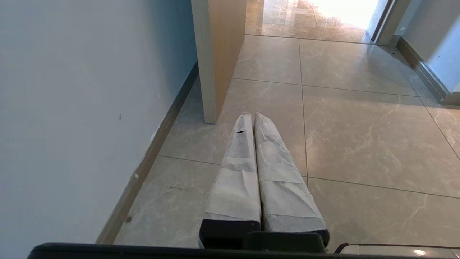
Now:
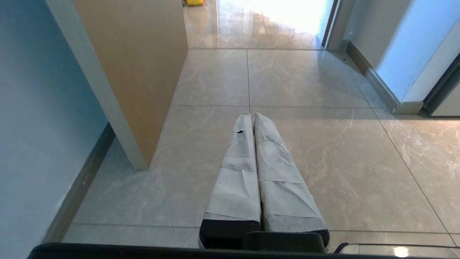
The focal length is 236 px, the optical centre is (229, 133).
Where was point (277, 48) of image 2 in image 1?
[328, 39]
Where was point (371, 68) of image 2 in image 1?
[421, 61]
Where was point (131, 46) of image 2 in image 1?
[221, 17]
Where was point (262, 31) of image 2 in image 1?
[313, 24]
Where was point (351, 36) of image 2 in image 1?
[403, 32]
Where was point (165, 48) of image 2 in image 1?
[234, 27]
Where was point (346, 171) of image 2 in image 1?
[391, 144]
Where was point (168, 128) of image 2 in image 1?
[230, 95]
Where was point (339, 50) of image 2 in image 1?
[389, 45]
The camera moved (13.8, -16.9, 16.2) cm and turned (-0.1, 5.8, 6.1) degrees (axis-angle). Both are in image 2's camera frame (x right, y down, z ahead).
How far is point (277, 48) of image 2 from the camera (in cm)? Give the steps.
In image 1: (328, 39)
Lens distortion: small
With the camera's turn undone = (328, 39) rotated by (0.1, -5.8, -6.1) degrees = (291, 33)
Shift in y = 33 - 48 = -15 px
Pixels from centre = 33 - 133 = -100 px
Depth = (focal length * move down - pixels from centre * move ahead) / shift = (236 * (-16.9) - (-100) * 16.2) / (-15) = (-3988.4 - (-1620)) / (-15) = -2368.4 / (-15) = 157.9 cm
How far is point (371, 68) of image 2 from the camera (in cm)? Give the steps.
In image 1: (421, 61)
Lens distortion: small
With the camera's turn undone = (421, 61) rotated by (0.1, -5.8, -6.1) degrees = (376, 48)
Shift in y = 48 - 68 = -20 px
Pixels from centre = 48 - 133 = -85 px
Depth = (focal length * move down - pixels from centre * move ahead) / shift = (236 * (-16.9) - (-85) * 16.2) / (-20) = (-3988.4 - (-1377)) / (-20) = -2611.4 / (-20) = 130.6 cm
